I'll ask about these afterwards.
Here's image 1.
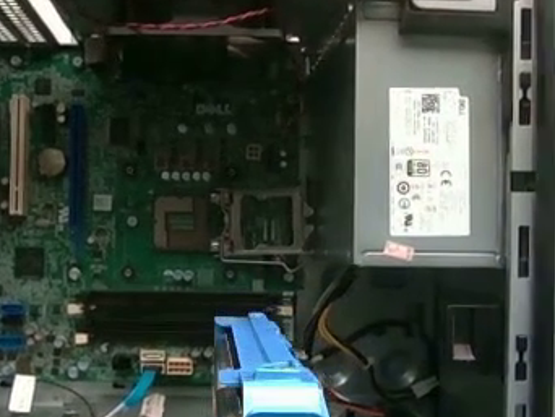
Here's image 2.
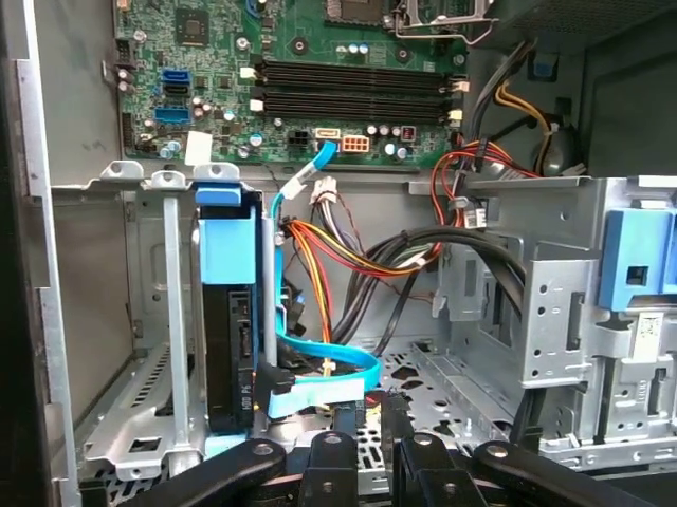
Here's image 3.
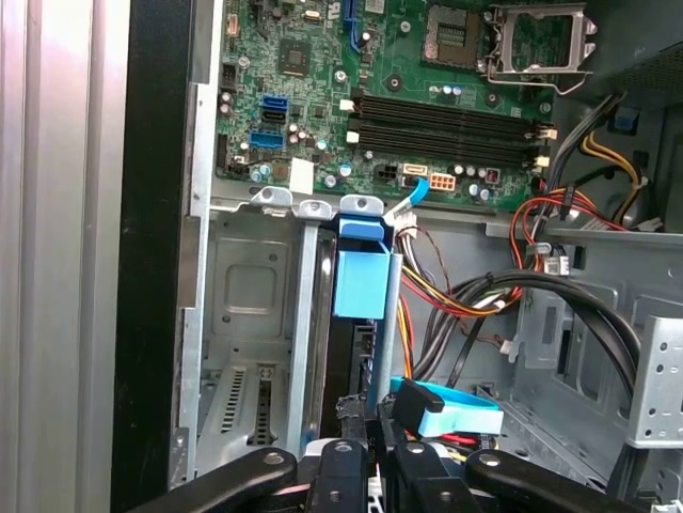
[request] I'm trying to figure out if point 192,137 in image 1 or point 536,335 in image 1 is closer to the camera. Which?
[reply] Point 536,335 in image 1.
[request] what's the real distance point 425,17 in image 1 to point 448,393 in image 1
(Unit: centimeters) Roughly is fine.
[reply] 25 cm.
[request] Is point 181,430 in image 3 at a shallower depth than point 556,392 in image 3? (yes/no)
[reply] Yes.
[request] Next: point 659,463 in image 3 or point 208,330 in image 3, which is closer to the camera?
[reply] Point 659,463 in image 3.
